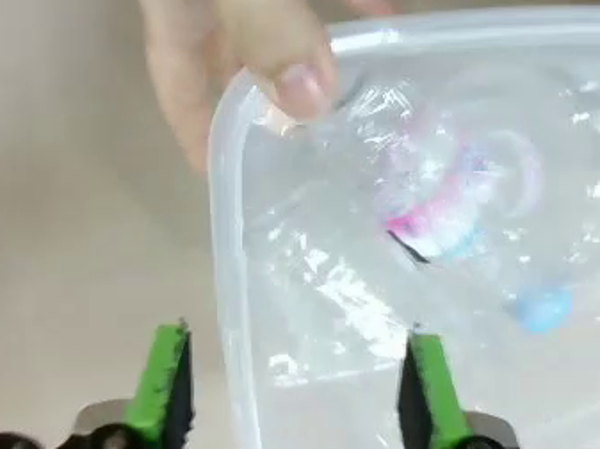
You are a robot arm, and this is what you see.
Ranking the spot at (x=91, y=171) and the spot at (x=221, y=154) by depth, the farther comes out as the spot at (x=91, y=171).
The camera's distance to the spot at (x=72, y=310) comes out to 14.1 inches.
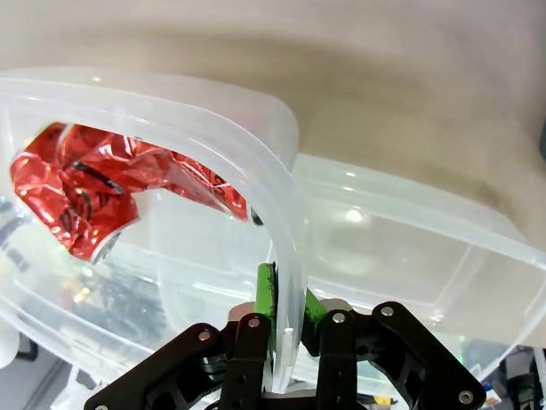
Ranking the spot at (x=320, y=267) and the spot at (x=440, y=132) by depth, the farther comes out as the spot at (x=320, y=267).
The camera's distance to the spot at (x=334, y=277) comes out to 13.5 inches.
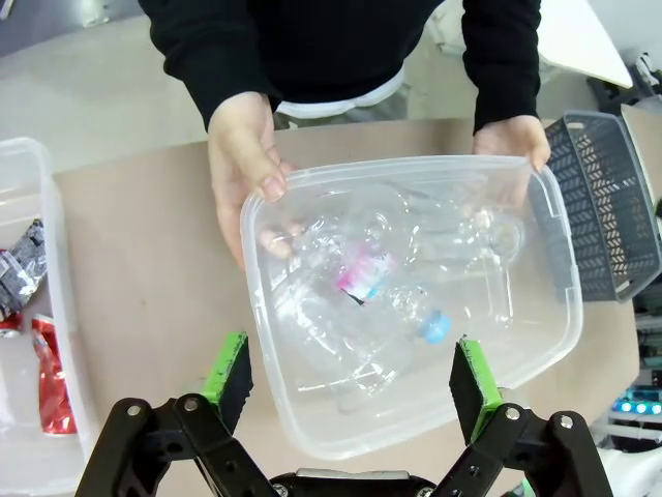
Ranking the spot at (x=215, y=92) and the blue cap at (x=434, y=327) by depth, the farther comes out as the blue cap at (x=434, y=327).
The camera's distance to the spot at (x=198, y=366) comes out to 14.9 inches.
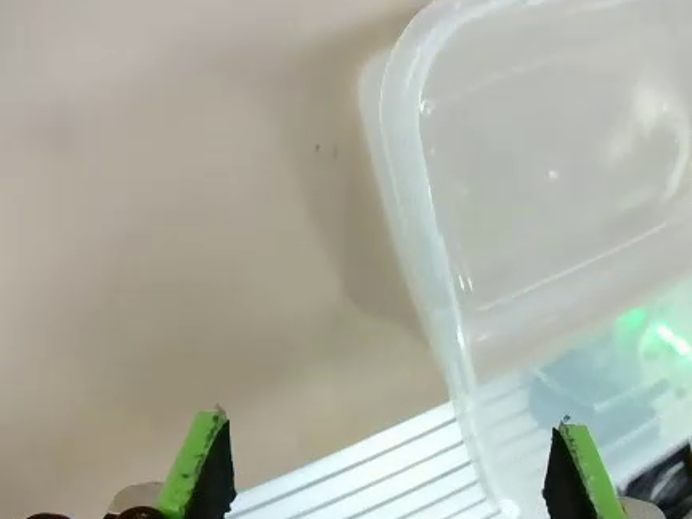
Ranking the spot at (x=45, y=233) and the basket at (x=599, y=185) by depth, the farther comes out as the basket at (x=599, y=185).
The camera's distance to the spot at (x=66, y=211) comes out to 8.9 inches.
